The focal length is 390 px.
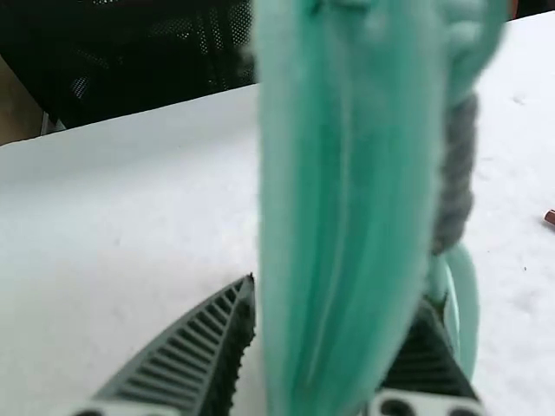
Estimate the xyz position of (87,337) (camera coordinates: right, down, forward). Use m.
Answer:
(-0.124, 0.083, 0.255)

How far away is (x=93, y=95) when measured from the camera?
549 mm

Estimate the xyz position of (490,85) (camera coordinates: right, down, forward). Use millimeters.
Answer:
(231, -135, 428)

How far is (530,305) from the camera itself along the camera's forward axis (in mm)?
244

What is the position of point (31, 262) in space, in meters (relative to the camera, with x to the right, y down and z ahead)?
(-0.192, 0.041, 0.306)

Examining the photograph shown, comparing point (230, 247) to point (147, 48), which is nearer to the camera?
point (230, 247)

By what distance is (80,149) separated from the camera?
407 mm

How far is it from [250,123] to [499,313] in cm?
28.4

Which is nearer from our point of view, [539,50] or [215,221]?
[215,221]

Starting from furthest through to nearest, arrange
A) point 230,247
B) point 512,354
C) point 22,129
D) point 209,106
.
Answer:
point 22,129, point 209,106, point 230,247, point 512,354

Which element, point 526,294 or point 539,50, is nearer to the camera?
point 526,294

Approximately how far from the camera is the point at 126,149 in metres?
0.400

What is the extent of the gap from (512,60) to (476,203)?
26.0 centimetres

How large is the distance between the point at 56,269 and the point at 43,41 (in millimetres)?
329

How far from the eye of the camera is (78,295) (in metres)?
0.279

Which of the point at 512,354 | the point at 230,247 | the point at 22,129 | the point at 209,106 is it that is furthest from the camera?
the point at 22,129

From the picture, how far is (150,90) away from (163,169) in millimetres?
232

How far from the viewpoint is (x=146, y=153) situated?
392mm

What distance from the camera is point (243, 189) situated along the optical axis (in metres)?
0.342

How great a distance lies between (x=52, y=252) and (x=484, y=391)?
31.2 centimetres

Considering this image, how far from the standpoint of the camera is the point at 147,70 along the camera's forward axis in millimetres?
528

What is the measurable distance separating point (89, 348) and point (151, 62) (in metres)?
0.395

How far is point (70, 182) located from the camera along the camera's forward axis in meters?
0.371
